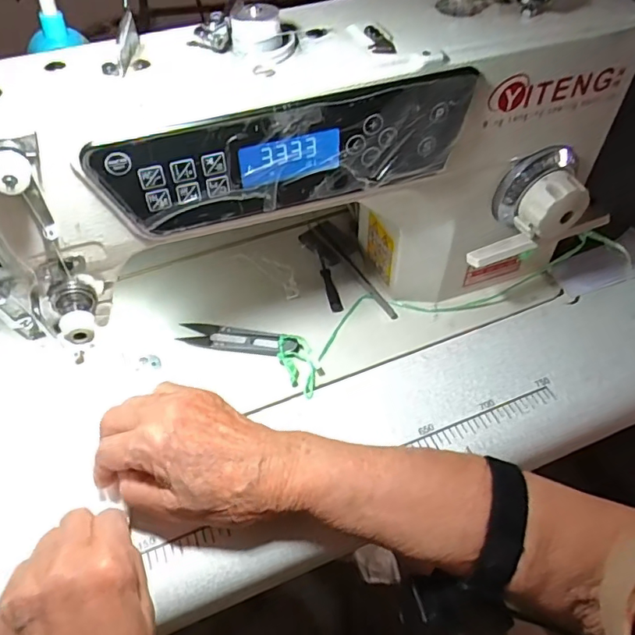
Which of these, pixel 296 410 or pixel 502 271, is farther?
pixel 502 271

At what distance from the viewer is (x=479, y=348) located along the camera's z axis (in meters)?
0.409

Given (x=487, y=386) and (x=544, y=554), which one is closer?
(x=544, y=554)

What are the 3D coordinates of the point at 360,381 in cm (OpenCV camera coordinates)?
(3.3, 4.8, 39.9)

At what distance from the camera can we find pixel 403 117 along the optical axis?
0.289 meters

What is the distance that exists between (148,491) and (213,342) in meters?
0.139

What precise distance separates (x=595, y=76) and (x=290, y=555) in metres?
0.347

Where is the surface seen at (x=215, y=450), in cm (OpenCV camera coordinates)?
(-5.9, 7.7, 30.5)

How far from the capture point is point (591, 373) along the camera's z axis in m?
0.390

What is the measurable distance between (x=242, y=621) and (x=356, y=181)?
62.3 centimetres

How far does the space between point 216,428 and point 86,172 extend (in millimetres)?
159

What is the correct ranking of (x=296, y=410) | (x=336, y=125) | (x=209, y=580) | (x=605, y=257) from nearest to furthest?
1. (x=336, y=125)
2. (x=209, y=580)
3. (x=296, y=410)
4. (x=605, y=257)

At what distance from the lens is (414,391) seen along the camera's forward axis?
1.280 ft

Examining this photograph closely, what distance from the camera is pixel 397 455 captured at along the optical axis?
324 millimetres

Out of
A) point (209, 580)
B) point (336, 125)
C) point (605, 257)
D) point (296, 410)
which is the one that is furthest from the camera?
point (605, 257)

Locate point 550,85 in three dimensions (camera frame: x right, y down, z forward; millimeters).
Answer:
(137, -137, 310)

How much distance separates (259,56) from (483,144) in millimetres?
146

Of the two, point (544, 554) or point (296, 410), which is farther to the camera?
point (296, 410)

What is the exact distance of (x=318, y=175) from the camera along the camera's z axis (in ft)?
0.975

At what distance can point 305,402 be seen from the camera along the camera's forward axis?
0.388 meters

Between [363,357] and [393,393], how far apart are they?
3.8cm

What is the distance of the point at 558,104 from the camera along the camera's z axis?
322 millimetres

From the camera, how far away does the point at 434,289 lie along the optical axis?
428mm
